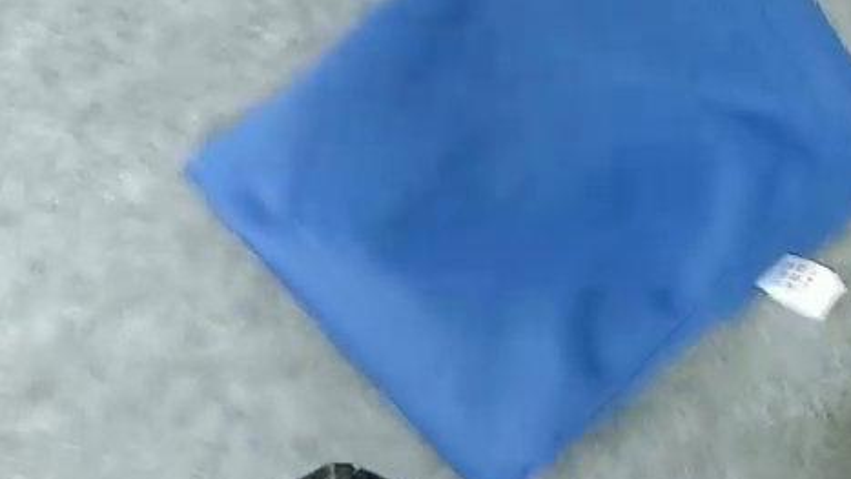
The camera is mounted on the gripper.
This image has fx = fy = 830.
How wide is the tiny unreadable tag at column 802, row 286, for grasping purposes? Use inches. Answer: 0.9 inches.
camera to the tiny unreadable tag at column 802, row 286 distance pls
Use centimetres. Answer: 26.3 centimetres.
